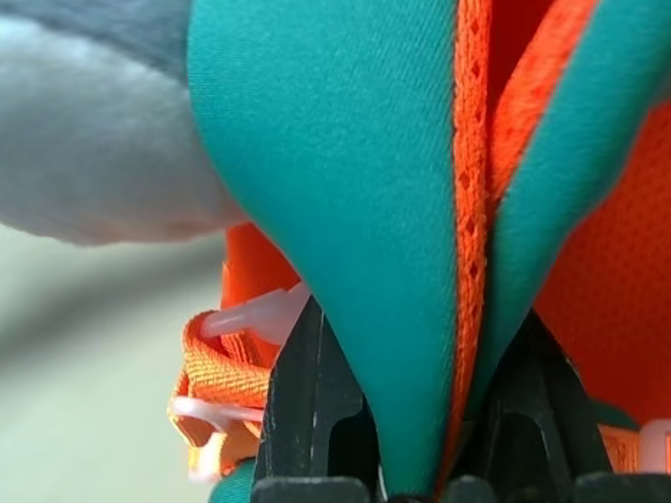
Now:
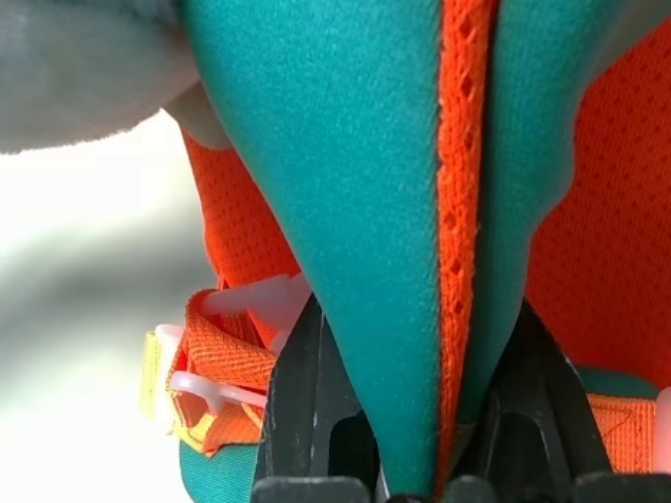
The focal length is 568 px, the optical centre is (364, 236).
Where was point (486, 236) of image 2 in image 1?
moved
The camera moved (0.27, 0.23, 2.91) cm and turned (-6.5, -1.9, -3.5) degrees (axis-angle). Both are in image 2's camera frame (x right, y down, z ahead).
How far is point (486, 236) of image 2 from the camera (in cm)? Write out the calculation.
Same point in image 1: it moved, so can't triangulate
Estimated depth ≈ 7.8 cm
